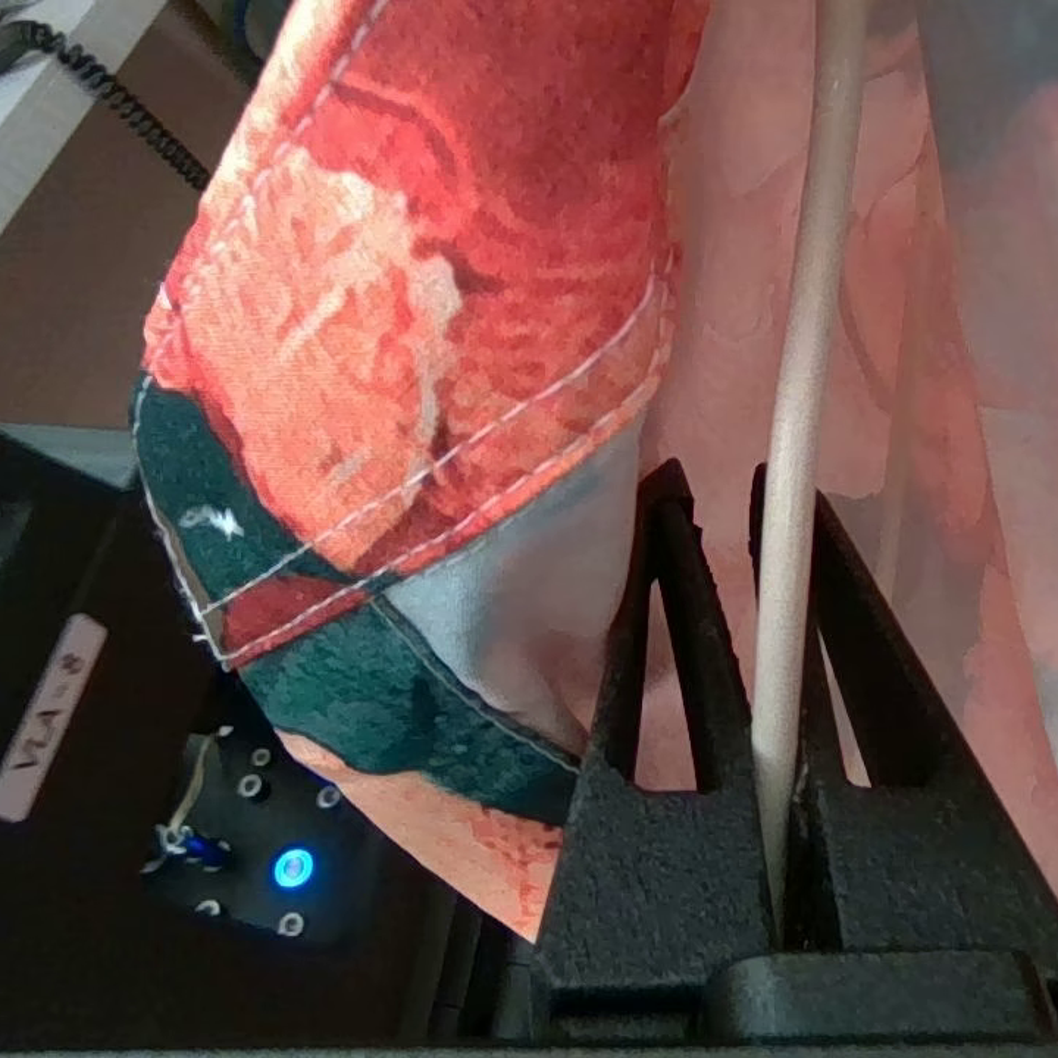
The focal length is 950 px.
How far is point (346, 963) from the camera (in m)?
0.327
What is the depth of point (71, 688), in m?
0.199
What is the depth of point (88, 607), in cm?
20.2
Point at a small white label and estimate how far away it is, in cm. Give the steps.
Pixel: (78, 648)
Edges: (1, 819), (93, 619)
Size in the image = sqrt((93 - 1)**2 + (819 - 619)**2) = 220 px
Physical size ~ 4.2 cm
Distance from the camera = focal length * physical size / size in the image = 950 * 4.2 / 220 = 18.1 cm
